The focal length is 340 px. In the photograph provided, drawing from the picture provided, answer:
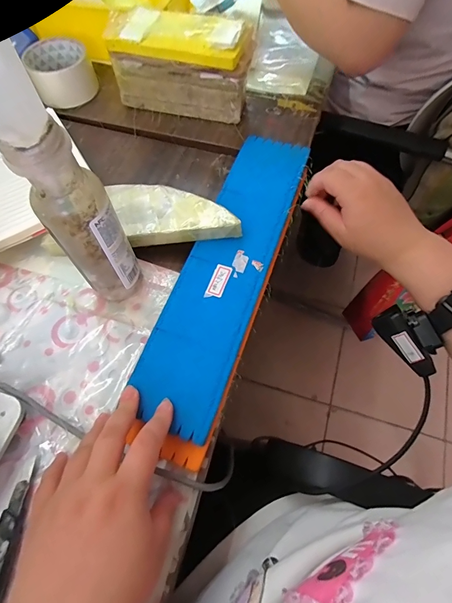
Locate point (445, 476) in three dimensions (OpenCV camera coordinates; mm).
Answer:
(574, 459, 895)

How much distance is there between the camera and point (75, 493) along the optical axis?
8.90 inches

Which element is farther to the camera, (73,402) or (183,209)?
(183,209)

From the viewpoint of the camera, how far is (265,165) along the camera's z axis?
395 mm

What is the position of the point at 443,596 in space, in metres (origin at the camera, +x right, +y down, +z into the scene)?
(0.086, 0.116, 0.135)

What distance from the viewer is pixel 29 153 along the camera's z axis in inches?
7.74

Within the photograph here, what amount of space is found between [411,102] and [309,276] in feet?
1.805

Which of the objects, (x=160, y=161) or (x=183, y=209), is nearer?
(x=183, y=209)

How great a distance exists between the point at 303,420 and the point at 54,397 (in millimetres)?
827

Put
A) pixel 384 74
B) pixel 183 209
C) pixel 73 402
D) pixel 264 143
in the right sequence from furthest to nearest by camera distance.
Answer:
pixel 384 74, pixel 264 143, pixel 183 209, pixel 73 402

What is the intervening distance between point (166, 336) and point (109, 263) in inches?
3.23

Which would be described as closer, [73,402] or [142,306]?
[73,402]

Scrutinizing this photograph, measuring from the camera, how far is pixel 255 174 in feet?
1.279

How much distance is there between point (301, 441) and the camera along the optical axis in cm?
104.3

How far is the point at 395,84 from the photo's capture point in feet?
1.715

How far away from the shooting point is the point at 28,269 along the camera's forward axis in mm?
372

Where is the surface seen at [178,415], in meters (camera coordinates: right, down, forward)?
(-0.039, 0.095, 0.283)

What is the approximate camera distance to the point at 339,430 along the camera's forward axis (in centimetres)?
91.1

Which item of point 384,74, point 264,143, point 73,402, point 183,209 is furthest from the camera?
point 384,74

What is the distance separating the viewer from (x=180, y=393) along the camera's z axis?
29.1 centimetres

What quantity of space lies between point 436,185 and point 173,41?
46.0cm

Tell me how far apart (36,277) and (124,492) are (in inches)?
9.73

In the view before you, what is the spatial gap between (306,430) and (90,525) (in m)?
0.898
